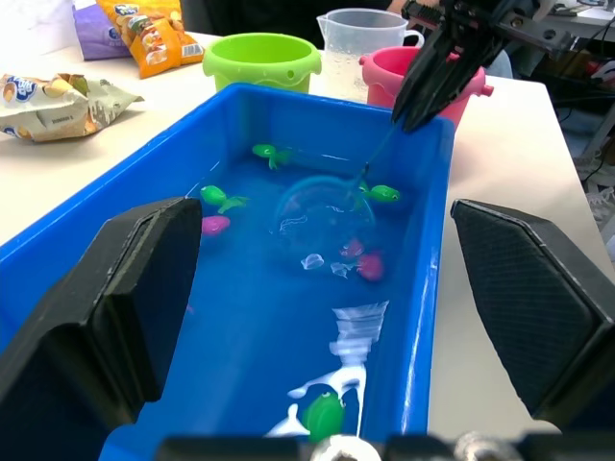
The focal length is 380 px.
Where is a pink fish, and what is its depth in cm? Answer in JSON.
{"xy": [370, 269], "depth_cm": 24.9}
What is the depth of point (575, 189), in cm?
37.9
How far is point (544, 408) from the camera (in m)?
0.065
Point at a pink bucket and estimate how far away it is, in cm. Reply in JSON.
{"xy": [389, 77], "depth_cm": 32.1}
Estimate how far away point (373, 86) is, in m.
0.350
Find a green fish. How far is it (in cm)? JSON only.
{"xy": [323, 417], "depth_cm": 17.4}
